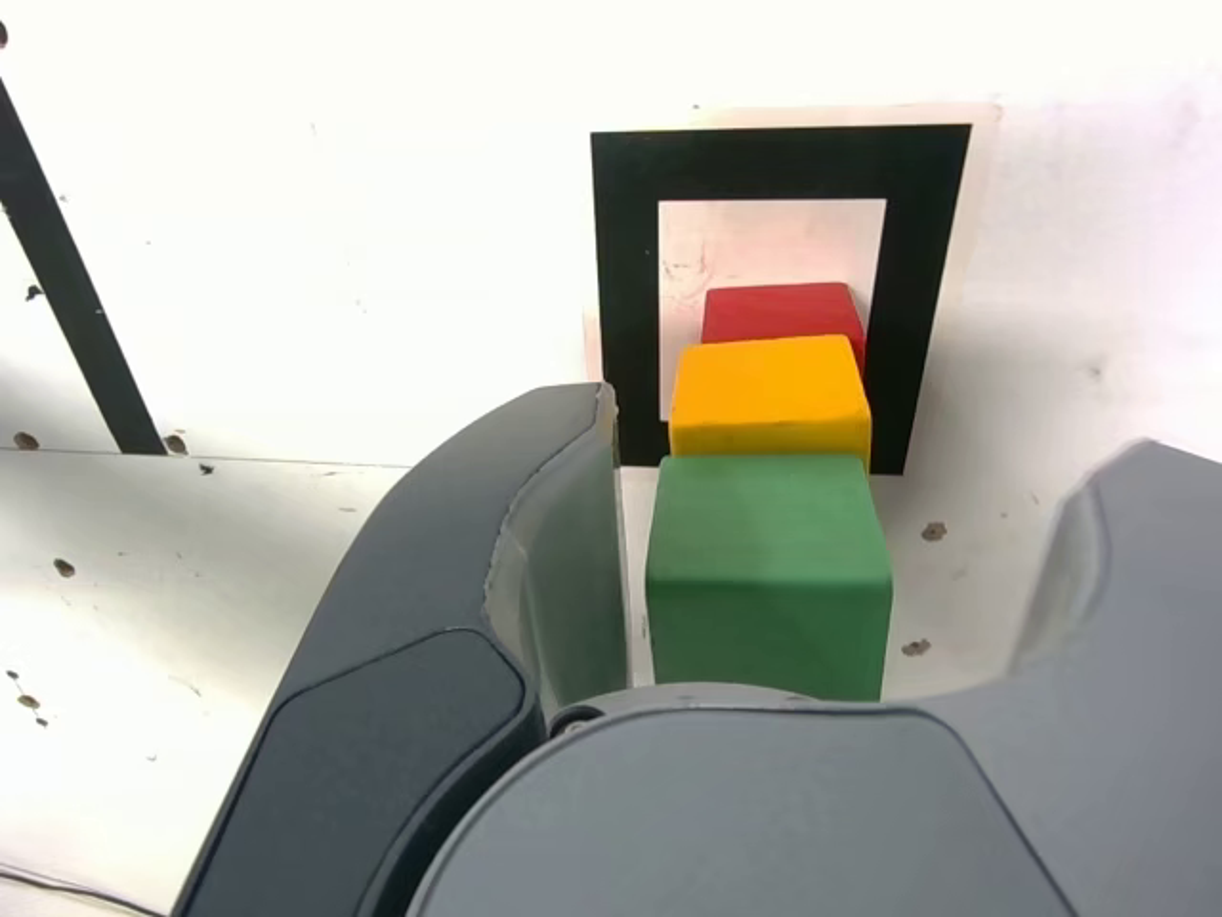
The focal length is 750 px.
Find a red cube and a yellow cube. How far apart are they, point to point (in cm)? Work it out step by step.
Red cube: pixel (779, 310), depth ≈ 20.0 cm
Yellow cube: pixel (770, 390), depth ≈ 15.1 cm
Gap across the image ≈ 2.9 cm
Depth gap = 20.0 − 15.1 = 4.9 cm
Distance = √(gap across the image² + depth gap²) = √(2.9² + 4.9²) = 5.7 cm
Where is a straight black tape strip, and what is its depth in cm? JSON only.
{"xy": [67, 287], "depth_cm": 24.8}
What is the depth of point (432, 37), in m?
0.192
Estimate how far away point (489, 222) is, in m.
0.216
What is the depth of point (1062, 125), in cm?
18.3
